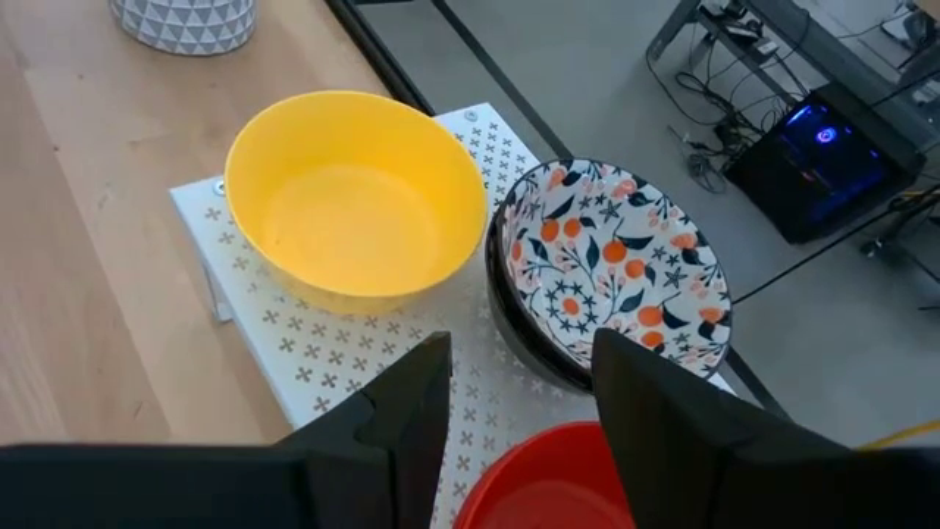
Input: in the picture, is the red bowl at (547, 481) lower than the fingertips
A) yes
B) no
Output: A
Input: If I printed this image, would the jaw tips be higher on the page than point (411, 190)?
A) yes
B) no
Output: B
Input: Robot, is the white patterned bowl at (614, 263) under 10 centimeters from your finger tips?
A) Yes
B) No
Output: B
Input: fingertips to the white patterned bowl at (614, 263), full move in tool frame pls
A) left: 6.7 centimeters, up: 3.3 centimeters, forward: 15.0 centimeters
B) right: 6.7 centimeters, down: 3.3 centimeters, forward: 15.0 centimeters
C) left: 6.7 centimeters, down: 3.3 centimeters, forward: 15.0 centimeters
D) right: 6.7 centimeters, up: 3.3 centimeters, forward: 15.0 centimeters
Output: B
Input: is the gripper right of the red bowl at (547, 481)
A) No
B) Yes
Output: A
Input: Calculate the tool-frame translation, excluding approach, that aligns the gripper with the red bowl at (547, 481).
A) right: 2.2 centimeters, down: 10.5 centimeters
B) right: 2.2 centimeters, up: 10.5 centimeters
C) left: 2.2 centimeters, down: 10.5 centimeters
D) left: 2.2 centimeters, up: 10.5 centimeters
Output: A
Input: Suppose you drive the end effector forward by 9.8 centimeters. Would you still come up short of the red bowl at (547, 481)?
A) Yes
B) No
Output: B
